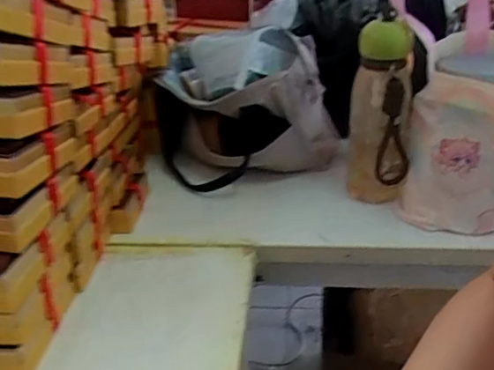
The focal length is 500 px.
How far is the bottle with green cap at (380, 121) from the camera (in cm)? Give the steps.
Endpoints: (385, 20), (375, 203)
True size ≈ 22.9 cm
Size in pixels = sqrt((385 - 375)^2 + (203 - 20)^2) = 183 px
Depth = focal length * true size / size in pixels = 500 * 22.9 / 183 = 62.6 cm
